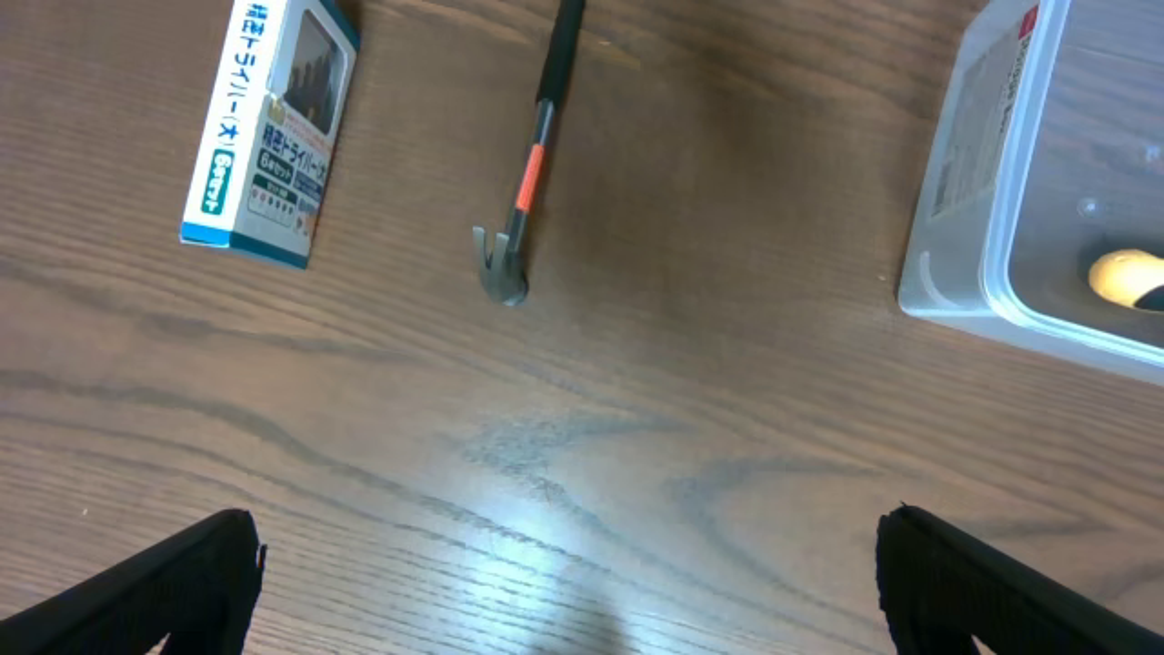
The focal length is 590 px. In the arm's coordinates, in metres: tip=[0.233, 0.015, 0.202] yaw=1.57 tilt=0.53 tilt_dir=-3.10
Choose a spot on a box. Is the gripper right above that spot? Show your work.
Box: pixel (293, 42)
Where the gripper would land: (591, 425)
Error right in the image ≈ -0.135 m
Error up in the image ≈ 0.171 m
Image right, in the arm's axes = (cos(yaw), sin(yaw)) = (cos(1.57), sin(1.57)) = (0.001, 1.000)
Image up, in the arm's axes = (-sin(yaw), cos(yaw)) = (-1.000, 0.001)
Move = error right × image right + error up × image up = -0.135 × (0.001, 1.000) + 0.171 × (-1.000, 0.001) = (-0.171, -0.135) m
Target = tip + move = (0.233, 0.015) + (-0.171, -0.135) = (0.062, -0.120) m
Length of the move = √((-0.171)² + (-0.135)²) = 0.218 m
Lined up (within 0.02 m)? 0.218 ≥ 0.02, so no
